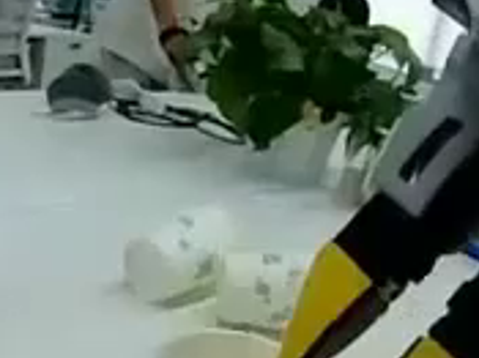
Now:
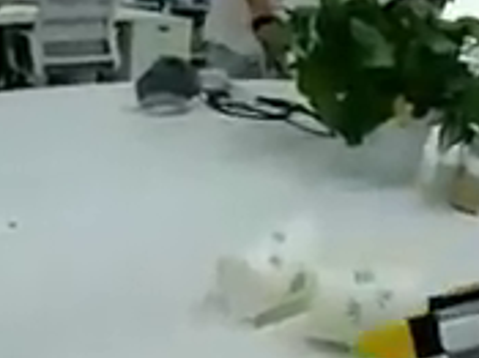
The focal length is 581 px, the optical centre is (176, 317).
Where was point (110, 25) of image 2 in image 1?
[23, 41]
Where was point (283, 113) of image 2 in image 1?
[192, 121]
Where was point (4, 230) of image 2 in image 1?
out of view
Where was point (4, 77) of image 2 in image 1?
out of view
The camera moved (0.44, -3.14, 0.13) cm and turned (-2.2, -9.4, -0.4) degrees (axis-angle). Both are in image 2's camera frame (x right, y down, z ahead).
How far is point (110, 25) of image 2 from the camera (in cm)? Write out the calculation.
Same point in image 1: (23, 41)
Lens distortion: too large to triangulate
Depth ≈ 285.9 cm
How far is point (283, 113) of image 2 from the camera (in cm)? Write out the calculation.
Same point in image 1: (192, 121)
Lens distortion: too large to triangulate
Depth ≈ 107.4 cm
